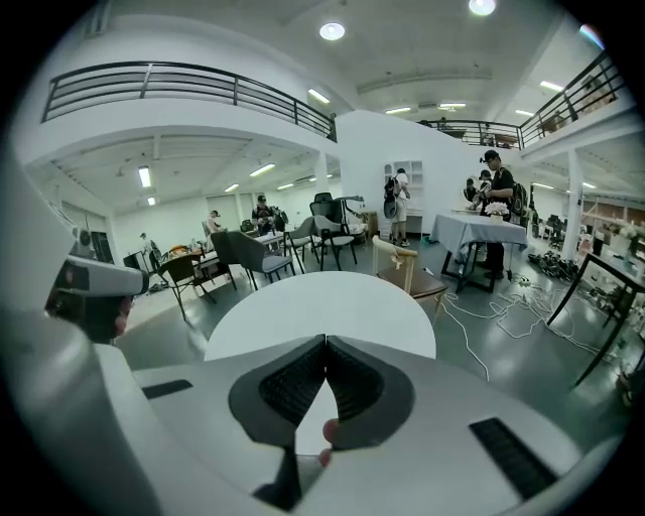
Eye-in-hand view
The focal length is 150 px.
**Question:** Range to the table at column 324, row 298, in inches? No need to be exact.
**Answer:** 18 in.

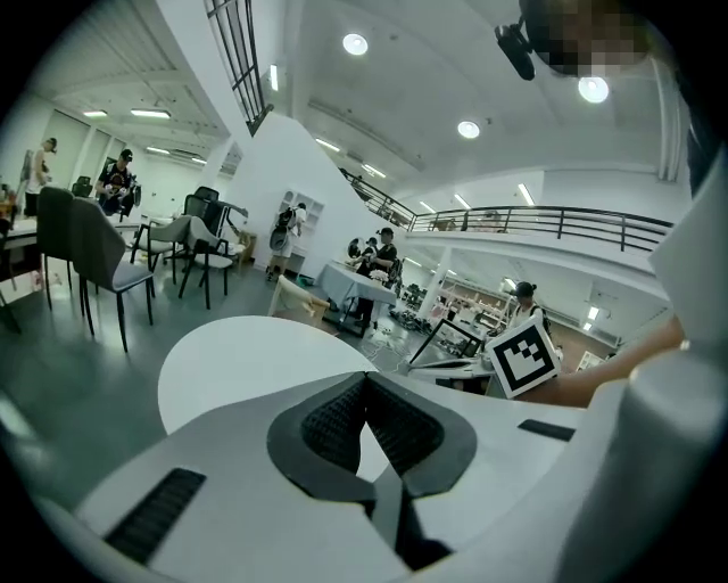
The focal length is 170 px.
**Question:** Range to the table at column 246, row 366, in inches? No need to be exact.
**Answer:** 13 in.

